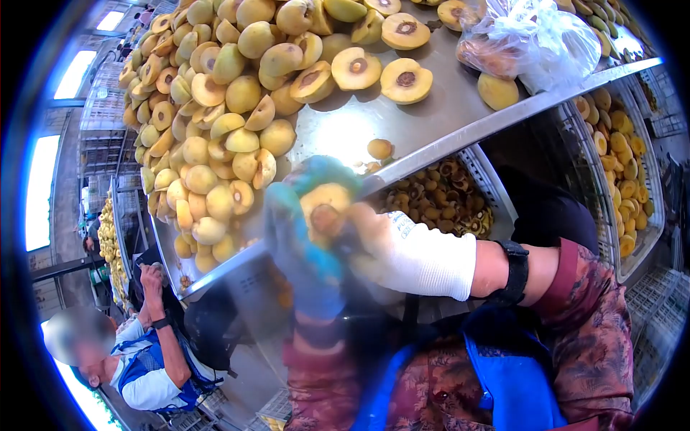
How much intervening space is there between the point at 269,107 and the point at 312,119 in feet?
0.232

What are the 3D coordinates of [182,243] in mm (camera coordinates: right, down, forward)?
(-503, 65, 455)

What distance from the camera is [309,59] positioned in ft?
0.800

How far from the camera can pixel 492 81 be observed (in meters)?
0.204

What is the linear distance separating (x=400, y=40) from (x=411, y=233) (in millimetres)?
257

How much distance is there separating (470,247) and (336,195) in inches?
5.03

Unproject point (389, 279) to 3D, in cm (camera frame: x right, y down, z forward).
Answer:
(2.1, 4.9, 17.9)

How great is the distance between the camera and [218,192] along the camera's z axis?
12.51 inches

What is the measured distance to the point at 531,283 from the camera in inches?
5.77

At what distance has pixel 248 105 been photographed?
0.284 metres

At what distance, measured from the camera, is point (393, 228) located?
18.2 cm

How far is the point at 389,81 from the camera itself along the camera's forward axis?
0.765 feet

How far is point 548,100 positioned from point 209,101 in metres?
0.496

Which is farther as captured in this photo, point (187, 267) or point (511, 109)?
point (187, 267)

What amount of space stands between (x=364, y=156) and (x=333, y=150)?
47 millimetres

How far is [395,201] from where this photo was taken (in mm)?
536

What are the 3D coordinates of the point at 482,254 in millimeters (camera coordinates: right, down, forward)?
(100, 29, 166)

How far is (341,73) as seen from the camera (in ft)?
0.800

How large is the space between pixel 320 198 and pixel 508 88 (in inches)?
10.60
